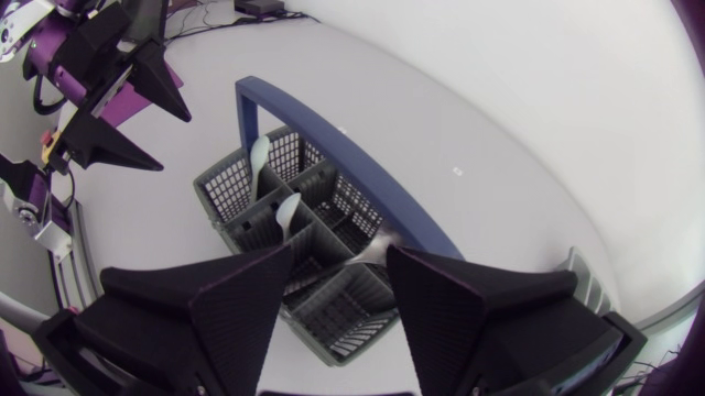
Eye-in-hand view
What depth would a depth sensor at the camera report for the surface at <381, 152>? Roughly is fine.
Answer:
Approx. 439 mm.
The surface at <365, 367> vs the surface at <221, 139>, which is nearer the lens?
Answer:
The surface at <365, 367>.
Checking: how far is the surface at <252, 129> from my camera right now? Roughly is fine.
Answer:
Approx. 225 mm.
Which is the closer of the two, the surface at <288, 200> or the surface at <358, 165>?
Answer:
The surface at <358, 165>.
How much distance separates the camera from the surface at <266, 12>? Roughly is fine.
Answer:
Approx. 766 mm.
